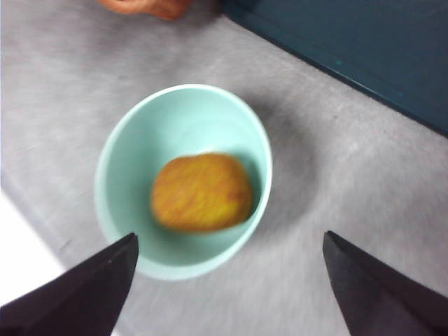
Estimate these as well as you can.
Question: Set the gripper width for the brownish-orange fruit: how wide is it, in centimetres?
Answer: 7.1 centimeters

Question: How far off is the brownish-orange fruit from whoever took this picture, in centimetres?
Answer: 20.5 centimeters

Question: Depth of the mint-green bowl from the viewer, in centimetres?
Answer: 23.9 centimeters

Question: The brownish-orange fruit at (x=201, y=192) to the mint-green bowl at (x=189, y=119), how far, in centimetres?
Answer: 6.4 centimeters

